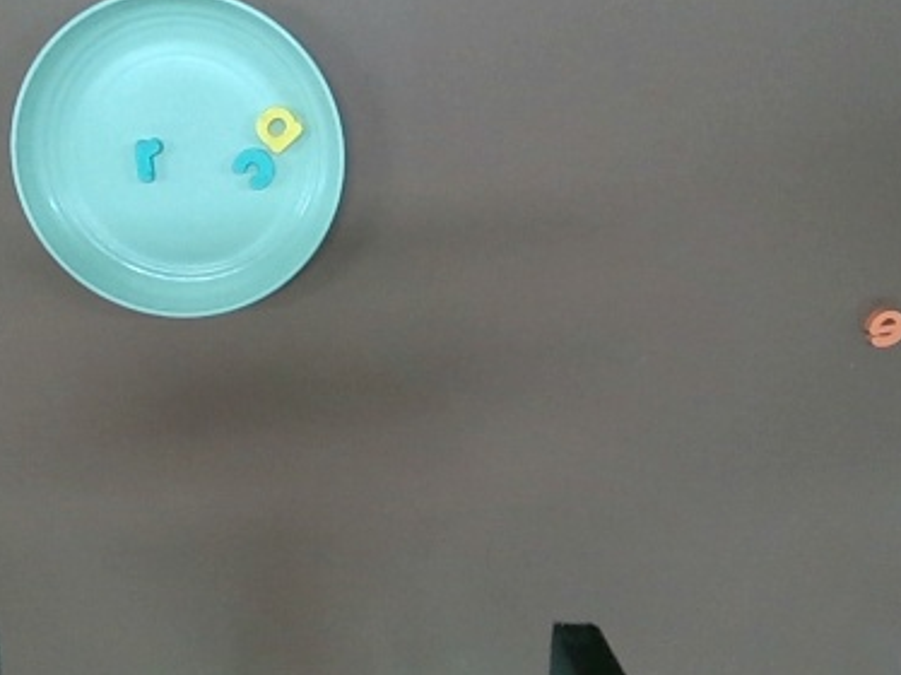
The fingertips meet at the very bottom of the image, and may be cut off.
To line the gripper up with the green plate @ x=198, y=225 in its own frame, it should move 7.8cm to the left and 6.5cm up.
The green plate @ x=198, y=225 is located 44.5cm from the end effector's fingertips.
